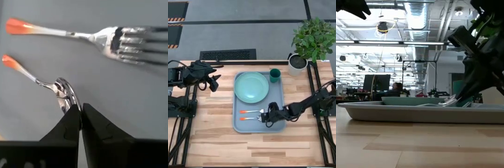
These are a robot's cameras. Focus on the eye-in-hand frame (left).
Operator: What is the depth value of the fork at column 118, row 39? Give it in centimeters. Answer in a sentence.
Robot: The fork at column 118, row 39 sits 12.3 cm from the camera.
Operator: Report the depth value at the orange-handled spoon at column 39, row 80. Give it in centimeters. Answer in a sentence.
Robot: The depth of the orange-handled spoon at column 39, row 80 is 17.4 cm.
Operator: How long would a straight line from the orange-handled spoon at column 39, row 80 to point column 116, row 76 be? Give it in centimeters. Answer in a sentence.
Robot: The straight-line distance between the orange-handled spoon at column 39, row 80 and point column 116, row 76 is 9.1 cm.
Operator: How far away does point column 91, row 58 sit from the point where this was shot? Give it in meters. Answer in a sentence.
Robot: Point column 91, row 58 sits 0.138 m from the camera.
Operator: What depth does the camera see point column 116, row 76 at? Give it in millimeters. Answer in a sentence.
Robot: Seen from the camera, point column 116, row 76 lies at a depth of 127 mm.
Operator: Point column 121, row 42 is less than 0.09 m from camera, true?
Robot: nope
